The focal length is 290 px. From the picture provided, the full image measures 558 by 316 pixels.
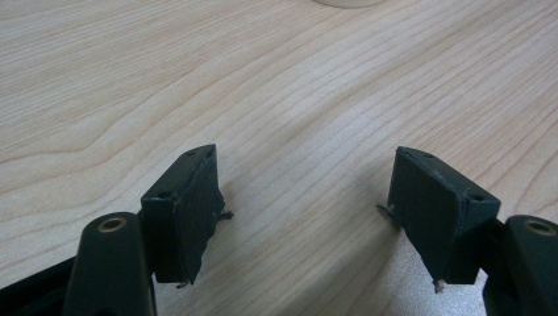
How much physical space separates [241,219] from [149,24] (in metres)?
0.121

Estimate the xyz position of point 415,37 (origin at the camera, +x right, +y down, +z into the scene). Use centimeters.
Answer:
(7.2, -6.4, 15.0)

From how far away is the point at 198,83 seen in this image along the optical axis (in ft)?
0.439

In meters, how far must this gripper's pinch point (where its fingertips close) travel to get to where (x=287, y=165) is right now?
0.008

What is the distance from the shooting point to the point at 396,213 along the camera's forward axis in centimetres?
9.9

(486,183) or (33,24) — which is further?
(33,24)

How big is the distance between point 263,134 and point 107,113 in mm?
70

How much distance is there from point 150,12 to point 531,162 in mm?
198

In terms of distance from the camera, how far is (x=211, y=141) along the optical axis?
11.9cm

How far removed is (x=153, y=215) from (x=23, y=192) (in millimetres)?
84

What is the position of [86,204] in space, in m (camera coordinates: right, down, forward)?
(-0.072, 0.017, 0.106)

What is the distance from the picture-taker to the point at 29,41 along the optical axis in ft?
0.483

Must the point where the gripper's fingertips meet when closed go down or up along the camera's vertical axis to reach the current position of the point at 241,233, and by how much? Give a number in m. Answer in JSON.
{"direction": "down", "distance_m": 0.019}

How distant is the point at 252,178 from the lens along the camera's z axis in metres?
0.111

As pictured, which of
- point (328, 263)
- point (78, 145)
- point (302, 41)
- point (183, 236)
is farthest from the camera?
point (302, 41)

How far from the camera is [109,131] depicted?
4.78 inches

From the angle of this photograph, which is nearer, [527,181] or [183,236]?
[183,236]

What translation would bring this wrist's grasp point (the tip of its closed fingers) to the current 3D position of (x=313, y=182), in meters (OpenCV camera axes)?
(0.004, 0.002, -0.002)

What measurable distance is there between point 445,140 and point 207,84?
10.8 cm

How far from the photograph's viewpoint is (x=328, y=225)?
0.103 meters

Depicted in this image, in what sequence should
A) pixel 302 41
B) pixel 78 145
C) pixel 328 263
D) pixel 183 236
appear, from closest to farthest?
pixel 183 236
pixel 328 263
pixel 78 145
pixel 302 41

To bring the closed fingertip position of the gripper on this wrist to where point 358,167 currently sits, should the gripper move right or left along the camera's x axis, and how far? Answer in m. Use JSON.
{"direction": "right", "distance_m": 0.022}

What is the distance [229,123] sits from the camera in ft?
0.406

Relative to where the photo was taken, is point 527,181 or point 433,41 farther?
point 433,41

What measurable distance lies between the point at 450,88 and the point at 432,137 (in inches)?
1.23

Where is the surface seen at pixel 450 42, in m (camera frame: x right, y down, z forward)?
(0.090, -0.060, 0.148)

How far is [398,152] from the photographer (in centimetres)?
8.8
